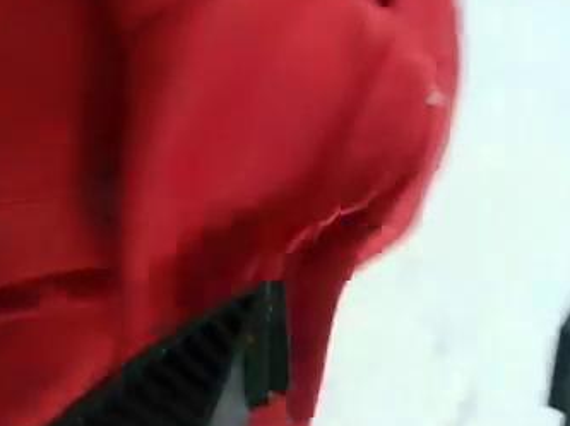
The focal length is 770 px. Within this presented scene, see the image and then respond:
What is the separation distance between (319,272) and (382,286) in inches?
1.44

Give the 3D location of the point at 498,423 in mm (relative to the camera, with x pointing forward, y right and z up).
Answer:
(217, 61, -60)

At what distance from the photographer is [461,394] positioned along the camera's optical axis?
8.52 inches

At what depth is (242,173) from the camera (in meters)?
0.174

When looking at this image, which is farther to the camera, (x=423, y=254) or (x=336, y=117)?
(x=423, y=254)

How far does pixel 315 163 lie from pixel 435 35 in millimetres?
61

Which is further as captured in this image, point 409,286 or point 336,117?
point 409,286

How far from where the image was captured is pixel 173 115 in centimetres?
16.4

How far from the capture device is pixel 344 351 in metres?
0.212

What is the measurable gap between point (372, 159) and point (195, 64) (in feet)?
0.149

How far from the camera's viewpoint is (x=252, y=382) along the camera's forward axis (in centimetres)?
12.2

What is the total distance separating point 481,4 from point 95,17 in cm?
11.6

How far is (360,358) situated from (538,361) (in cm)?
5.3

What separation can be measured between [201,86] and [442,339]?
0.337 feet

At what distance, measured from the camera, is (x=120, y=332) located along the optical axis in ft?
0.554

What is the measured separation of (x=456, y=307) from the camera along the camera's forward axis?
21.9 cm

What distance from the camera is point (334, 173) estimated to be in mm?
177

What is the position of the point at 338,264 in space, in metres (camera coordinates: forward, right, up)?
(0.185, 0.013, -0.012)

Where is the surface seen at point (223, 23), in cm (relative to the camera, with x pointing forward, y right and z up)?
(16.4, -1.3, 4.0)

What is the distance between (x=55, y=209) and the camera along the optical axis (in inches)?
6.85
